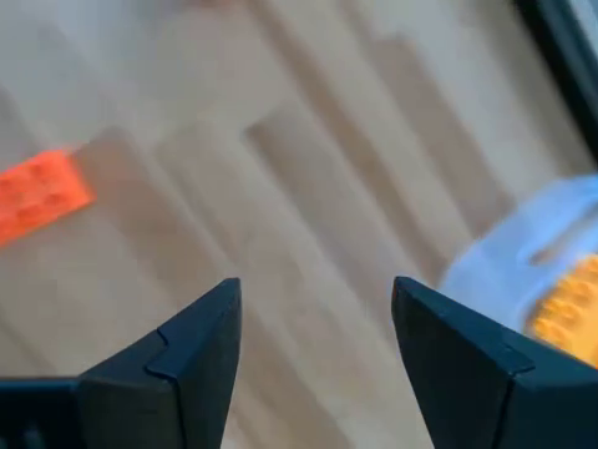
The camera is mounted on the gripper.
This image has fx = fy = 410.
Query: Check which of point <432, 354> and point <437, 226> is farther from the camera.
Result: point <437, 226>
Query: distance from point <273, 50> to point <393, 195> (centimeters)?
Result: ~11.2 cm
Query: Camera distance of point <115, 120> (centimeters)?
Result: ~21.9 cm
Query: If you stretched a string from point <437, 226> straight to point <45, 54>, how long would it be (centimeters)?
Result: ~24.9 cm
